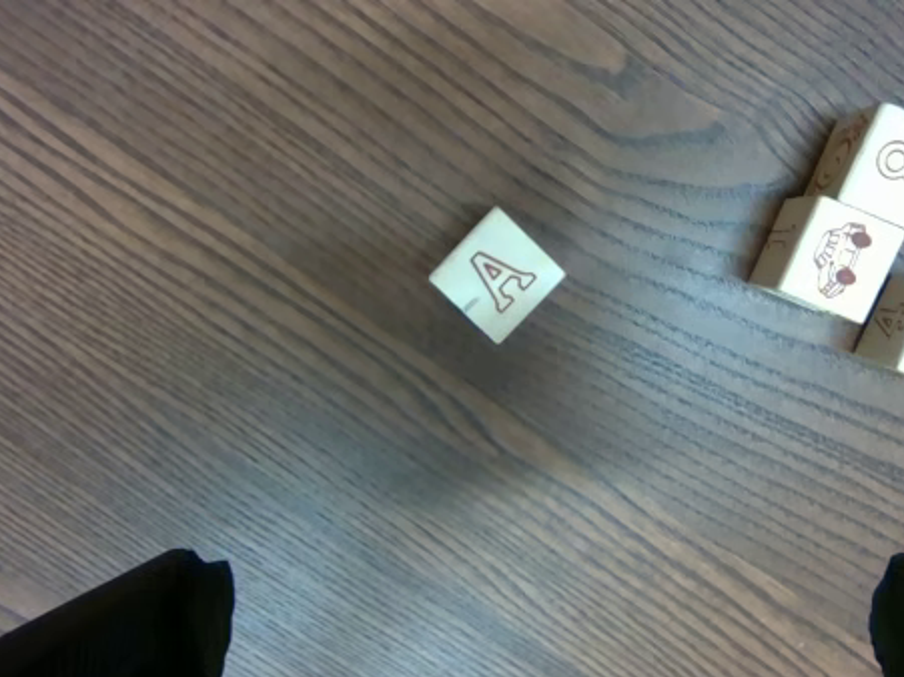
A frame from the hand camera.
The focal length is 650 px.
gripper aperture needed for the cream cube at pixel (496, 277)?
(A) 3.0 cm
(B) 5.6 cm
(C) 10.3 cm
(A) 3.0 cm
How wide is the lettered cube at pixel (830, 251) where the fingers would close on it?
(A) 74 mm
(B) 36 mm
(B) 36 mm
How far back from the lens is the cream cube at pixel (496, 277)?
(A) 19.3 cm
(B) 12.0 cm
(A) 19.3 cm
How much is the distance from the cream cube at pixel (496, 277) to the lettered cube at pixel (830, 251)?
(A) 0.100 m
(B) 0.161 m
(A) 0.100 m
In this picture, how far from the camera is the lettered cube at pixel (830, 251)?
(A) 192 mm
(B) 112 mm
(A) 192 mm
